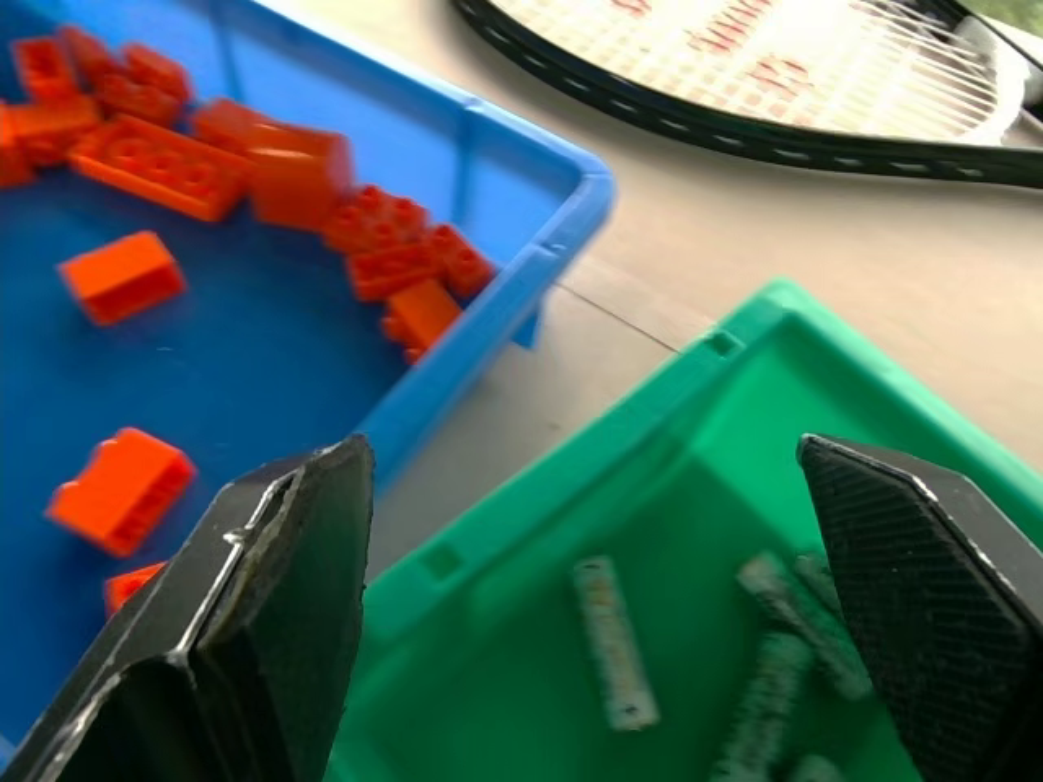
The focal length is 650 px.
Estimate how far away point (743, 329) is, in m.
0.17
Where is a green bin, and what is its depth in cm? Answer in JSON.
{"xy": [476, 675], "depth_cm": 18.1}
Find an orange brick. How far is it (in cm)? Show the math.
Pixel: (124, 277)
Opposite edges: (108, 244), (138, 311)
Size in the image = sqrt((138 - 108)^2 + (311 - 244)^2) = 73 px
Actual size: about 2.5 cm
Distance = focal length * actual size / size in the image = 650 * 2.5 / 73 = 22.3 cm
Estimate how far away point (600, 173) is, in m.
0.21
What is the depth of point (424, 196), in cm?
25.2
